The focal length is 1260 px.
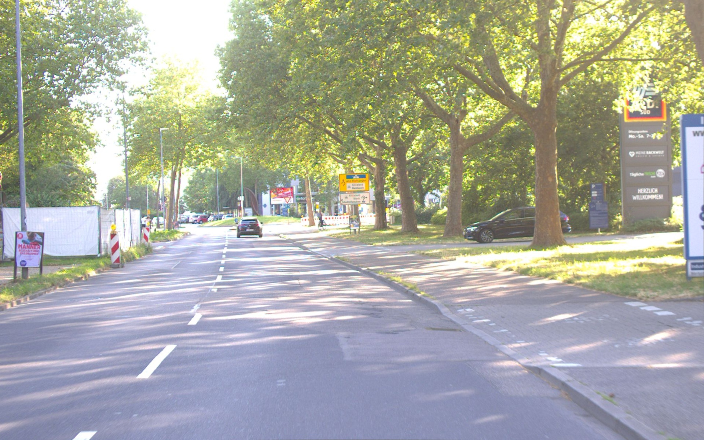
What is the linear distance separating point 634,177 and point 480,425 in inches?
1977

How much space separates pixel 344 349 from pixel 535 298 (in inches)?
317

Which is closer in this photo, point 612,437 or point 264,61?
point 612,437

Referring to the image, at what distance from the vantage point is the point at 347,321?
61.8ft

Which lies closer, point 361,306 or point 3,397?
point 3,397

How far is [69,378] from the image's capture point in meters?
12.5

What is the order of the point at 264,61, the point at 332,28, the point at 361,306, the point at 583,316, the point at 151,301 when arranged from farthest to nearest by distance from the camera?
1. the point at 264,61
2. the point at 332,28
3. the point at 151,301
4. the point at 361,306
5. the point at 583,316

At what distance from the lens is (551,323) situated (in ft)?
59.7

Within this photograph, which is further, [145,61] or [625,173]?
[625,173]

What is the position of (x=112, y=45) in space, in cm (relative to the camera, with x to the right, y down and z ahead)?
(-1052, -750, 5574)

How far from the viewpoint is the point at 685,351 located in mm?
13968

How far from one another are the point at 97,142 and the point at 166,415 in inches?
2213

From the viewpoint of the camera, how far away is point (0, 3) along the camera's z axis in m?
39.4

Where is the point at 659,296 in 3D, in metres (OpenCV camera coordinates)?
(5.06, 1.31, 20.54)

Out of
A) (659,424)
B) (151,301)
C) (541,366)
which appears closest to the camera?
(659,424)

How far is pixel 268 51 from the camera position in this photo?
68.8m

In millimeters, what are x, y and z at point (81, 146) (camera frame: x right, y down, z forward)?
(-13795, -3539, 64688)

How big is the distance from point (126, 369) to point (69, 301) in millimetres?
13296

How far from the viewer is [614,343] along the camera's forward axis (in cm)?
1550

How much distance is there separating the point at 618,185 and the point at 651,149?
8.72 m

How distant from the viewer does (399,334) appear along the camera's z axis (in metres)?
17.1

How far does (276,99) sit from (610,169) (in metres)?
20.3

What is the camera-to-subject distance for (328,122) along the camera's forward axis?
73.9 meters
